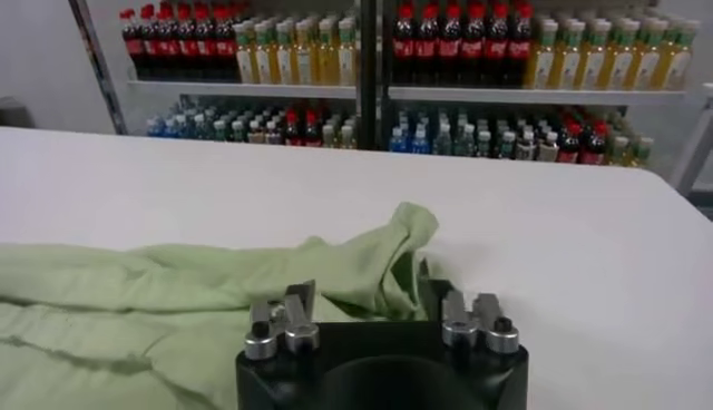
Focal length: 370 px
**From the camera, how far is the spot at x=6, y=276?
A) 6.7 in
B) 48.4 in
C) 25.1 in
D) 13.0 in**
D

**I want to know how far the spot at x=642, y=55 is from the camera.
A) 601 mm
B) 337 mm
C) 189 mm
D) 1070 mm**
D

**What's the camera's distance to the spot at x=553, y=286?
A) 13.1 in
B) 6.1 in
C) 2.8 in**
A

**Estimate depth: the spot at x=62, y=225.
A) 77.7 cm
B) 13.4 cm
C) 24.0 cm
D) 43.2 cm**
D

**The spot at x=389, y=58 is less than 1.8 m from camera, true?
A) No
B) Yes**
B

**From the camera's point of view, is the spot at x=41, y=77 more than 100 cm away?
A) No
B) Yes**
B

